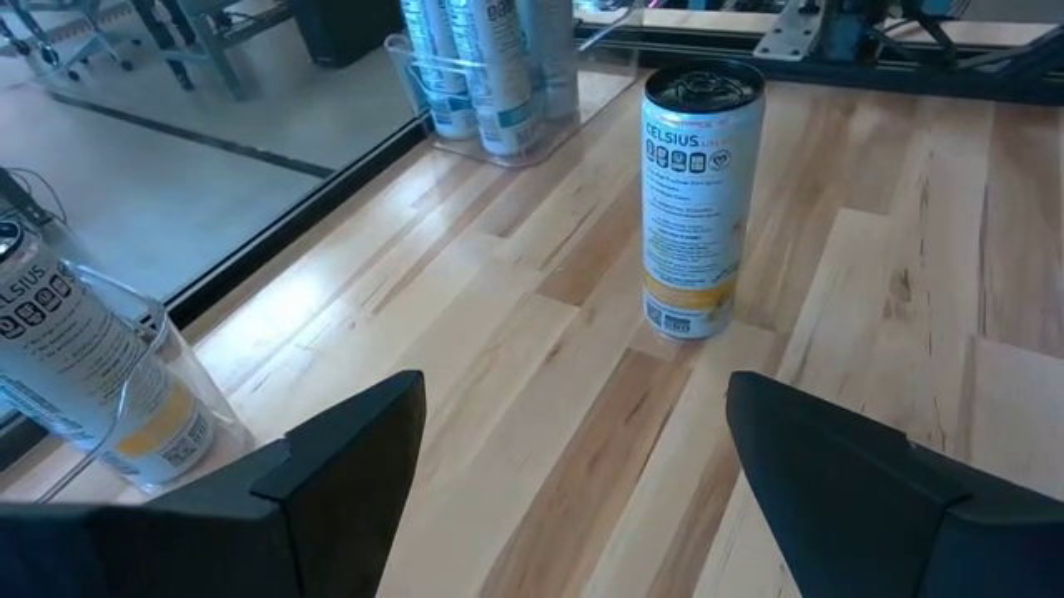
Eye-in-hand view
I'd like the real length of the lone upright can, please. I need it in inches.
6.2 inches or so.
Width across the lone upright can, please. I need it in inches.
My estimate is 2.1 inches.
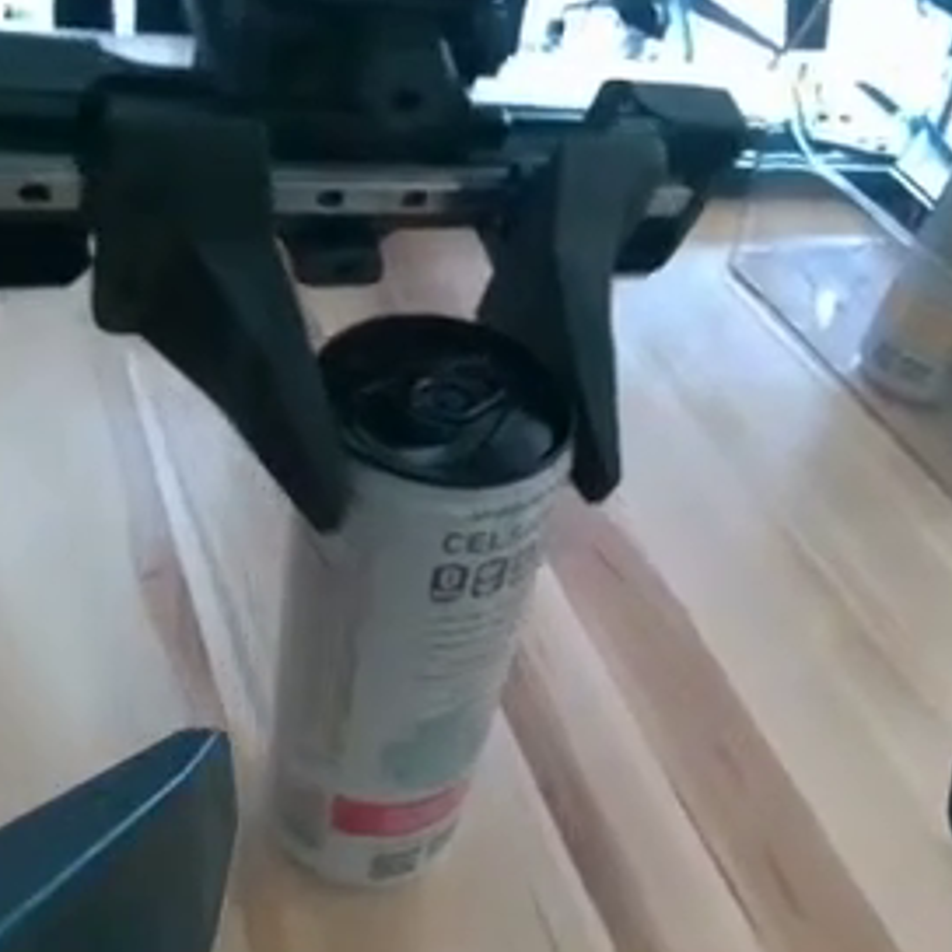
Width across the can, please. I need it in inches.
My estimate is 2.0 inches.
